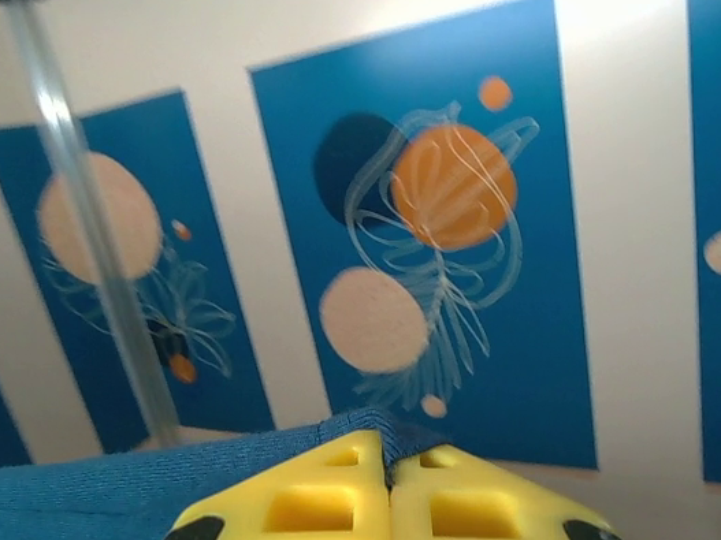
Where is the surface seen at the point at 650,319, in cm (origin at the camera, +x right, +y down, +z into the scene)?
(34.7, 5.9, 62.5)

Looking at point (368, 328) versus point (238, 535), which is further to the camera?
point (368, 328)

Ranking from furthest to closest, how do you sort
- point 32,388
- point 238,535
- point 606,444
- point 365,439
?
1. point 32,388
2. point 606,444
3. point 365,439
4. point 238,535

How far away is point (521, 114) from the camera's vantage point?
614mm

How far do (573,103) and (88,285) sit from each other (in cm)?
85.1

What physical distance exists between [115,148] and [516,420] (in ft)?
2.54

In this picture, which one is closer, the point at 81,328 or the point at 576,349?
the point at 576,349

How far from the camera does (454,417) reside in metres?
0.80

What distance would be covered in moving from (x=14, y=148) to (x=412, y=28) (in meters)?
0.67

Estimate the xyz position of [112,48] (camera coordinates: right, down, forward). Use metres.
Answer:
(-0.384, -0.345, 0.845)

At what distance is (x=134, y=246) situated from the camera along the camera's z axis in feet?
3.20

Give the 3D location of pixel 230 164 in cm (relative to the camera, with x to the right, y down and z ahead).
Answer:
(-19.6, -16.0, 82.2)

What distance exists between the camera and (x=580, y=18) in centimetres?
55.6

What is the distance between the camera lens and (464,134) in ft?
2.13

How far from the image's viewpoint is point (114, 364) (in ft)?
3.33

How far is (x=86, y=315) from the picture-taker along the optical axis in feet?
3.20

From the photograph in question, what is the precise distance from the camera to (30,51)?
0.89 m

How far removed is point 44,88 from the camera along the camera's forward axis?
903mm

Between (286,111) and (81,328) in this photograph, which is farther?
(81,328)

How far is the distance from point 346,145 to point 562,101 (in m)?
0.28

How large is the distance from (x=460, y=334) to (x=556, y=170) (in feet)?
0.85

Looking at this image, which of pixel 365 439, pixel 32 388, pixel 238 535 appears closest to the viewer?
pixel 238 535

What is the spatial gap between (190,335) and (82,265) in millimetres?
225
